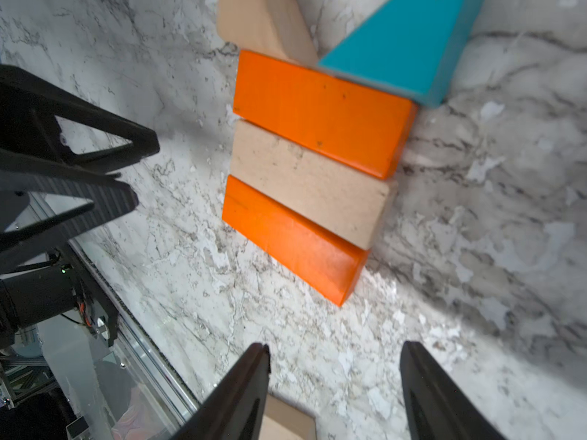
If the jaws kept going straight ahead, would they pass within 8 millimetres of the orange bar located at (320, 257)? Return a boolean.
False
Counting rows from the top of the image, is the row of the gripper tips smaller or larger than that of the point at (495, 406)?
Smaller.
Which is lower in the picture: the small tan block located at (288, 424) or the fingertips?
The small tan block located at (288, 424).
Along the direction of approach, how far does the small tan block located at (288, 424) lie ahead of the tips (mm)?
28 millimetres.
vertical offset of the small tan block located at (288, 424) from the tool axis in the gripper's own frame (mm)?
Down: 101 millimetres.
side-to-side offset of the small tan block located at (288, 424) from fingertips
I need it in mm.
Left: 28 millimetres.
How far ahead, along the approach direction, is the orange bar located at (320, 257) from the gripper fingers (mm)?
37 millimetres.
